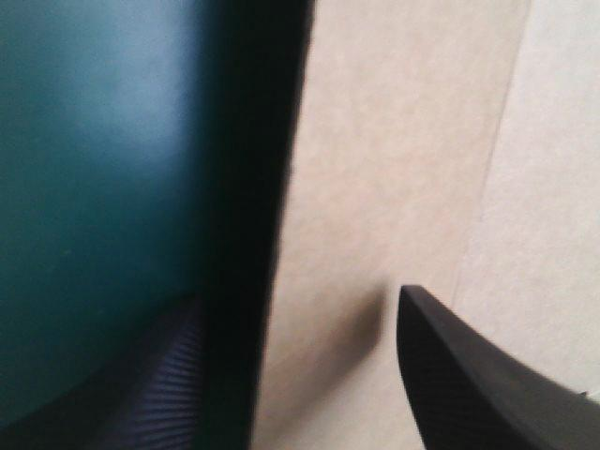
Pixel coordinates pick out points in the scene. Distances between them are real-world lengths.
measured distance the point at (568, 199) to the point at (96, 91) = 18 cm
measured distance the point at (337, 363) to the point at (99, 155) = 8 cm
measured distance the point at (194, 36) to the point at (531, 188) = 14 cm
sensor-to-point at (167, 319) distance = 10 cm
